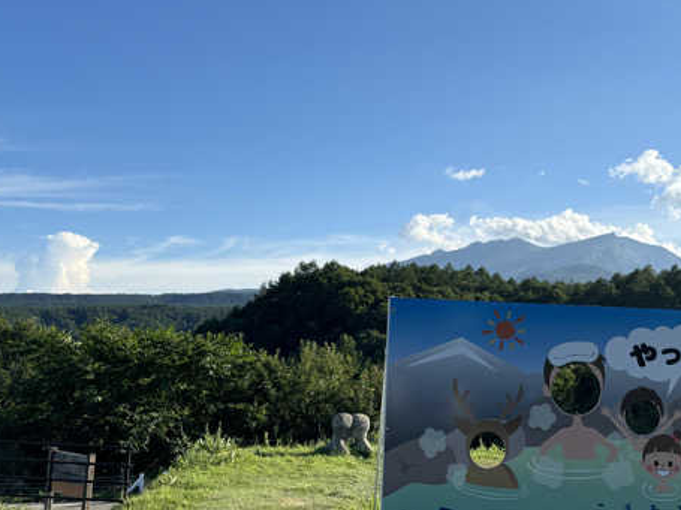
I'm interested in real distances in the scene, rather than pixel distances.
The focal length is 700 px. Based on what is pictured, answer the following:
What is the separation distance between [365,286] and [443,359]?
3728 centimetres

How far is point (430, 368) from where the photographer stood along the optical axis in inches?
173

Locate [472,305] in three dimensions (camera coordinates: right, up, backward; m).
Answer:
(0.86, -0.34, -4.49)

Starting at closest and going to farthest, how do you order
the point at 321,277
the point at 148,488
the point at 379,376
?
the point at 148,488
the point at 379,376
the point at 321,277

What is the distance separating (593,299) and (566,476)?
42.4m

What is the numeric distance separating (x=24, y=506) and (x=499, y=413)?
344 inches

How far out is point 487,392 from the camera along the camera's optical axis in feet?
14.4

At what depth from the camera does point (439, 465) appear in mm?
4305

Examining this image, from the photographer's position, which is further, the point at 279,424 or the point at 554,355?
the point at 279,424

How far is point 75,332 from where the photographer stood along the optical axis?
64.7ft

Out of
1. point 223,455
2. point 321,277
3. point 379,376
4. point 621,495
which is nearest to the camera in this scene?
point 621,495

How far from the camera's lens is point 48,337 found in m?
18.0

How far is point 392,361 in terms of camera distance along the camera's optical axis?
4.39 m

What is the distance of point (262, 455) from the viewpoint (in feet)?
42.5

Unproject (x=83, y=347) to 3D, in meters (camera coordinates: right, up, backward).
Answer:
(-6.16, -2.28, -17.44)

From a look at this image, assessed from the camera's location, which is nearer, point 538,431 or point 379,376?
point 538,431

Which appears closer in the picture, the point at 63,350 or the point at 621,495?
the point at 621,495

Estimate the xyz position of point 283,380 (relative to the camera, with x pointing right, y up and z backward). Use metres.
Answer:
(-1.50, -3.43, -19.01)

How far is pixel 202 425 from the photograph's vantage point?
1802 cm

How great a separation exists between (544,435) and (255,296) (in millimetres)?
43987

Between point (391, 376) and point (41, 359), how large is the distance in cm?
1532

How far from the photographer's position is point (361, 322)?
3855cm

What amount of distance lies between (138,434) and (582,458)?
1407cm
